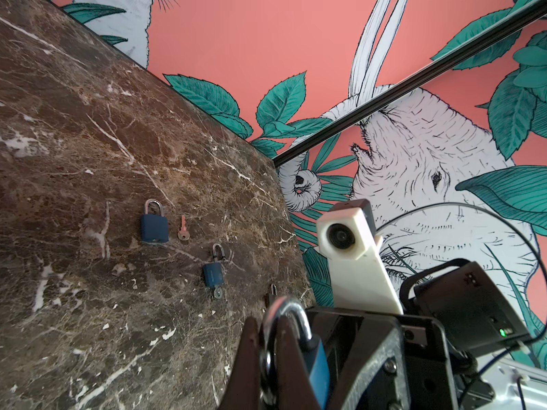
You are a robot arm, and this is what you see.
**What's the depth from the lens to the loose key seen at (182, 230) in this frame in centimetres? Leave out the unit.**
38.9

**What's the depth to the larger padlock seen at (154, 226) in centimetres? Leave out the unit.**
33.2

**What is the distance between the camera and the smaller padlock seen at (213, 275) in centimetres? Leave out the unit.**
39.5

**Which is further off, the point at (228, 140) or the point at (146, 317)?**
point at (228, 140)

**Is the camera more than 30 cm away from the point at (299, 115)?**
Yes.

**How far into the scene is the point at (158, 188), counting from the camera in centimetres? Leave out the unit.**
38.0

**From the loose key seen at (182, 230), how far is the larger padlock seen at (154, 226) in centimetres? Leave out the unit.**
6.1

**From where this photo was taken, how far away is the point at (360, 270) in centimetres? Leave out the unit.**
18.0

